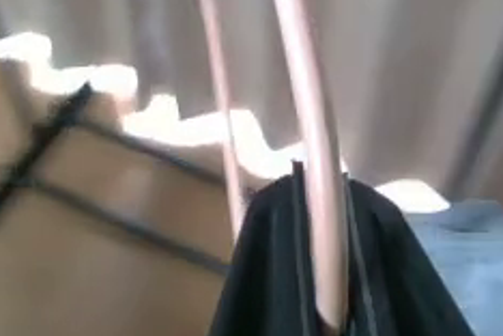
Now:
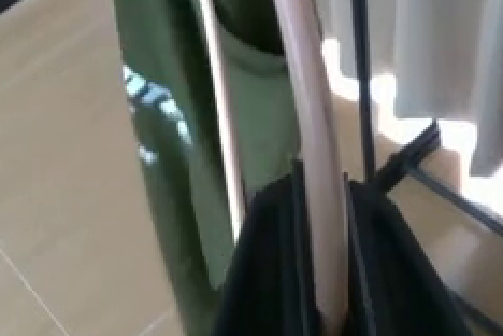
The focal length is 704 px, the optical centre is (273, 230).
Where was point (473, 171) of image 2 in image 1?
[132, 108]
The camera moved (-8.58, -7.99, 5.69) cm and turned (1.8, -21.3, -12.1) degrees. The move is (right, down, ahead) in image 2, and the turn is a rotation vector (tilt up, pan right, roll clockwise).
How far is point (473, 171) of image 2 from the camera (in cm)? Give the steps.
Match in image 1: (132, 108)
Lens distortion: small
With the camera's turn undone = (132, 108) rotated by (-1.8, 21.3, 12.1) degrees = (421, 132)
Shift in x = 421 - 473 = -52 px
Pixels from centre = 421 - 273 = 148 px
Depth = (focal length · move right - pixels from centre · move ahead) / shift = (704 · (-8.58) - 148 · 5.69) / (-52) = (-6040.32 - 842.12) / (-52) = -6882.44 / (-52) = 132.4 cm
